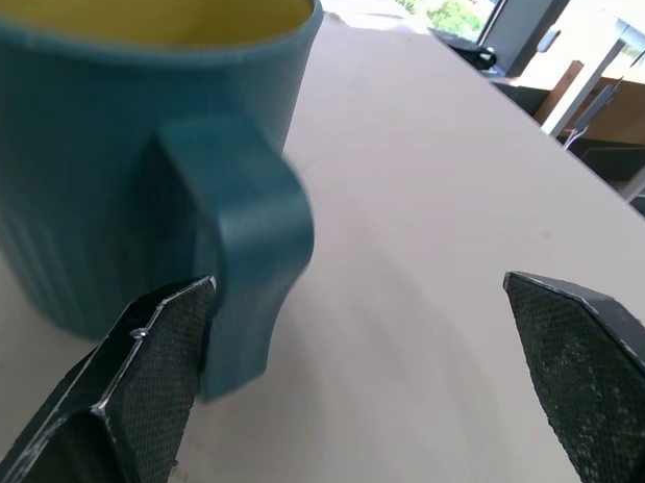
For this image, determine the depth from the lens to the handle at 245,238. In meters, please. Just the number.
0.07

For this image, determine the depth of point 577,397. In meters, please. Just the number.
0.07

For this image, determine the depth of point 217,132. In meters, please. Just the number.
0.07

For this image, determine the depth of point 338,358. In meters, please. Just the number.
0.13

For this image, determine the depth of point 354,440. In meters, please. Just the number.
0.12

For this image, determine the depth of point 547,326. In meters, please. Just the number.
0.08

